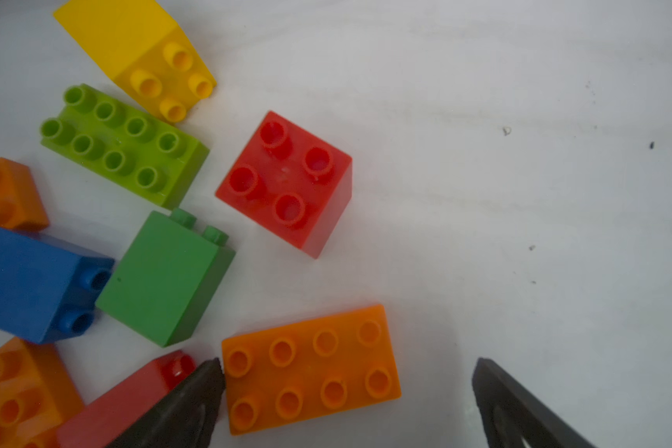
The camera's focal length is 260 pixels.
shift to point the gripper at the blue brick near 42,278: Left 11 cm, up 3 cm.
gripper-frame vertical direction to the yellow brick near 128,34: Up.
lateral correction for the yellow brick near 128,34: Left.
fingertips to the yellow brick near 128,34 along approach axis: 5 cm.
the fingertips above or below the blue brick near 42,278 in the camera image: Below.
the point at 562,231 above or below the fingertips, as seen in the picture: Above.
